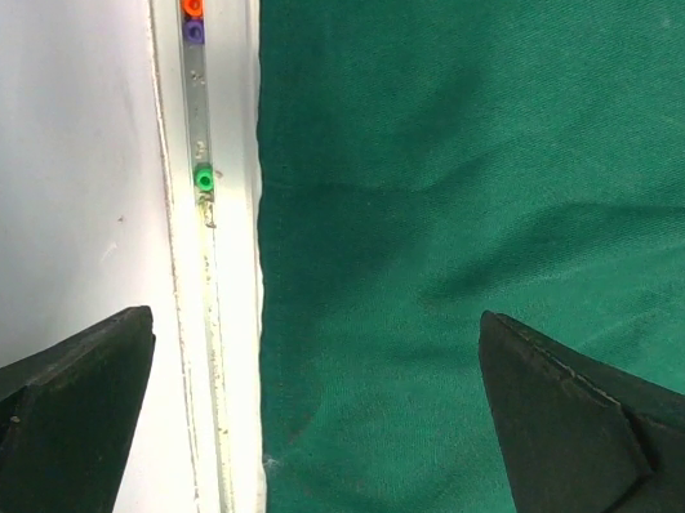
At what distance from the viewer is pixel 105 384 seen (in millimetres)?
116

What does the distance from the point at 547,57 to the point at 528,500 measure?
0.113 metres

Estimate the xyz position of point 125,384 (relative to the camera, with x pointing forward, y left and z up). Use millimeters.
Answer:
(128, 50, -30)

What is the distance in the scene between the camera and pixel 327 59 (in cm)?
15.7

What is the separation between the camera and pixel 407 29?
153 millimetres

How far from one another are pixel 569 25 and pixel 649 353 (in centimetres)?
11.0

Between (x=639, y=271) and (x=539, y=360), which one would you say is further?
(x=639, y=271)

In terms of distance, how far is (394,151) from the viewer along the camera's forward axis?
167 mm

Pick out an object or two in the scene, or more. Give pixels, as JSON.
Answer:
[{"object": "metal rail", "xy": [192, 135]}]

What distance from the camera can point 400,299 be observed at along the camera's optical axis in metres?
0.185

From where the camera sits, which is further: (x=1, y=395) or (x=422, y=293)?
(x=422, y=293)

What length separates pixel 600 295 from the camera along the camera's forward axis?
0.594 ft

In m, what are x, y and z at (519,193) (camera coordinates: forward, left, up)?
(0.169, -0.053, 0.019)

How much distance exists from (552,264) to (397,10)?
0.295 ft

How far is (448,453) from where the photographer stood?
211mm

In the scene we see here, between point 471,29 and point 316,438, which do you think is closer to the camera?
point 471,29

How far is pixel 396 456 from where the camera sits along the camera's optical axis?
21.3cm

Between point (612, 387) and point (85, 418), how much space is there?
96mm
